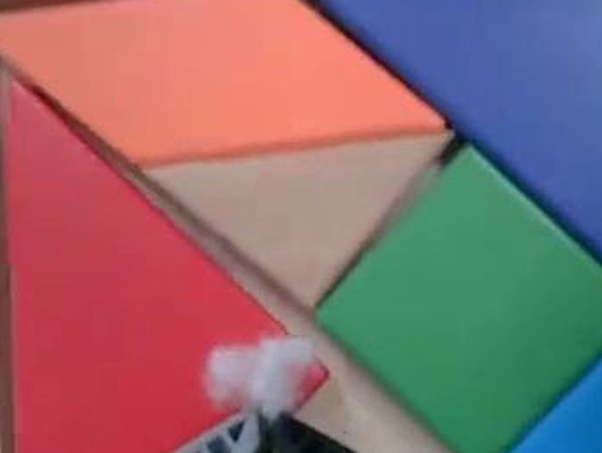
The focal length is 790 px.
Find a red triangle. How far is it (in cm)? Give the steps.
Pixel: (106, 348)
Endpoints: (10, 325), (272, 318)
Size in the image = √((272 − 10)² + (325 − 318)²) = 262 px
True size ≈ 4.4 cm
Depth = focal length × true size / size in the image = 790 × 4.4 / 262 = 13.3 cm
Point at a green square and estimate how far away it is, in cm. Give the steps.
Pixel: (474, 312)
Endpoints: (388, 227), (564, 392)
Size in the image = √((564 − 388)² + (392 − 227)²) = 241 px
True size ≈ 3.6 cm
Depth = focal length × true size / size in the image = 790 × 3.6 / 241 = 11.8 cm
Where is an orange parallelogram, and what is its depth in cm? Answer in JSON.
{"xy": [212, 66], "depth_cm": 12.1}
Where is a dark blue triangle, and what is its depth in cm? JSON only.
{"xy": [527, 66], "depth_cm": 11.5}
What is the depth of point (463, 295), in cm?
12.1
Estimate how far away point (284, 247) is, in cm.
12.4
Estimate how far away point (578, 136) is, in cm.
11.6
